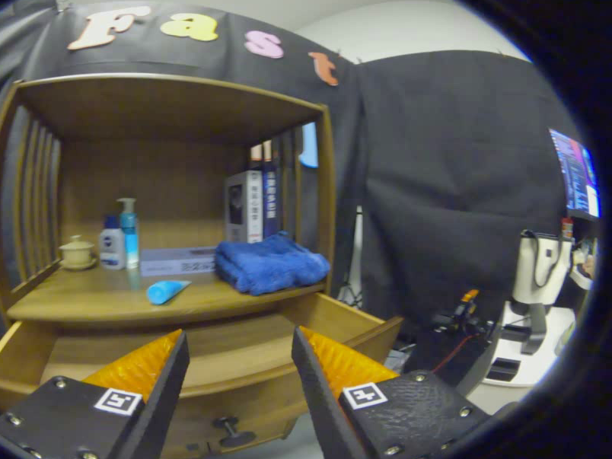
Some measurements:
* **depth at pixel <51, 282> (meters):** 0.263
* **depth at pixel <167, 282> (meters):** 0.321
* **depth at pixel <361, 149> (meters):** 1.251
